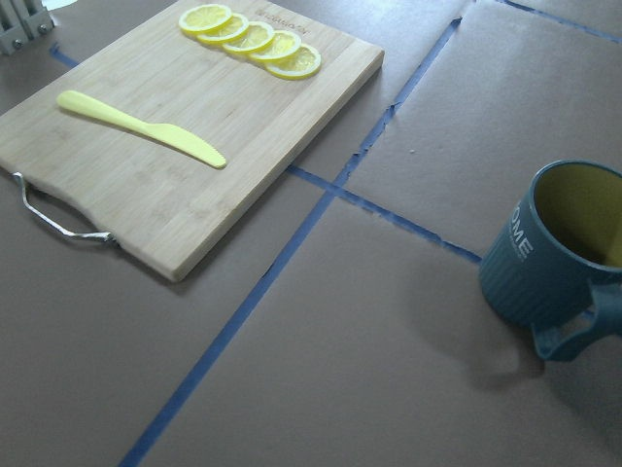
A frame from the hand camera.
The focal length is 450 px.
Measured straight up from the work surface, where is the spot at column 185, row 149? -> 0.7 in
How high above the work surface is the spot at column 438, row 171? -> 0.0 in
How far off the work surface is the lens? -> 11.9 in
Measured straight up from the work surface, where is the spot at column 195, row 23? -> 0.8 in
